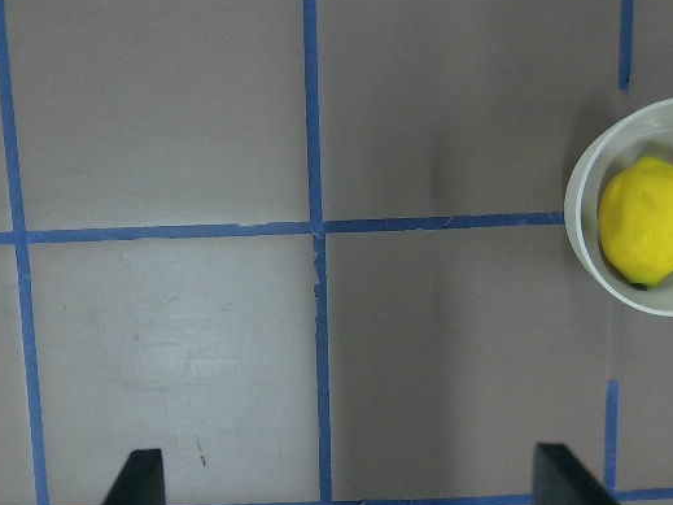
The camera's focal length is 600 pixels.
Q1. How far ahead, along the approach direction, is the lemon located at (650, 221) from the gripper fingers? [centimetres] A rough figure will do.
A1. 27 cm.

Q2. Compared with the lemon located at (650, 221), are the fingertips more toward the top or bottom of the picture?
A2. Bottom.

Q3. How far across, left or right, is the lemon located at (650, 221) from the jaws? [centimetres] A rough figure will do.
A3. Right: 23 cm.

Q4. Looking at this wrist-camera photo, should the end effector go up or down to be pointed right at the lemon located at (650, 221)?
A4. Up.

